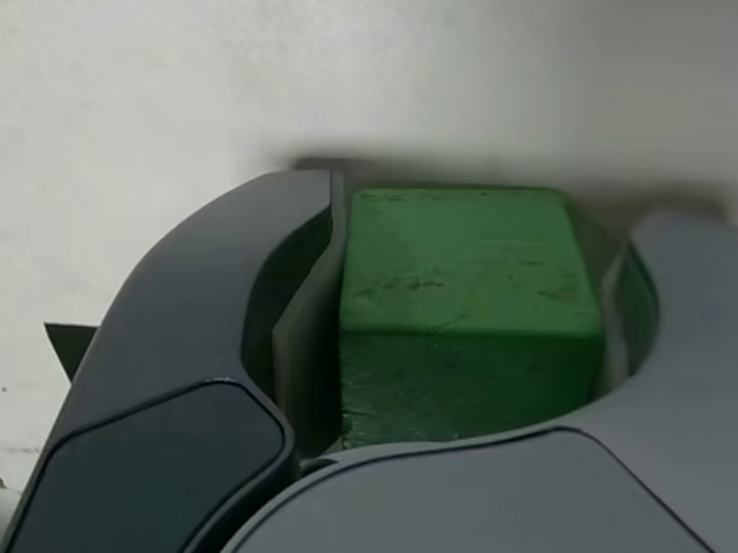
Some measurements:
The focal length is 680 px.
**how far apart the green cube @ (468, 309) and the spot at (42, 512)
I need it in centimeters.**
Just about 6.1 centimeters.

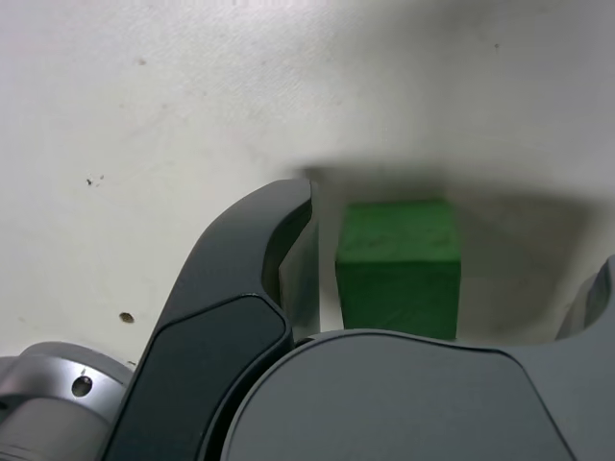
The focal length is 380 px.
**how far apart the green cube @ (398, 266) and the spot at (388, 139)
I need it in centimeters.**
Just about 4.7 centimeters.

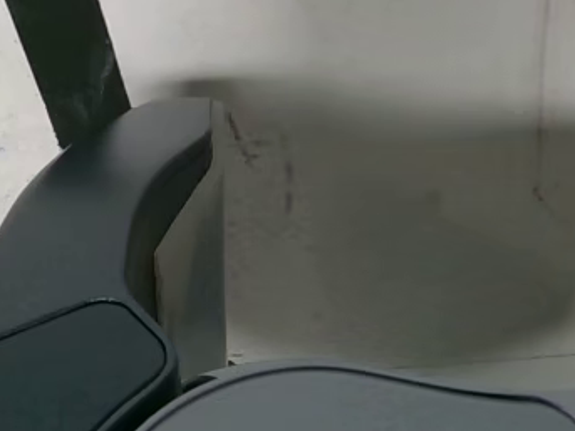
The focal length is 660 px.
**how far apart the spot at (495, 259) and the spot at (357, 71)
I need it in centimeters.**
Just about 6.6 centimeters.

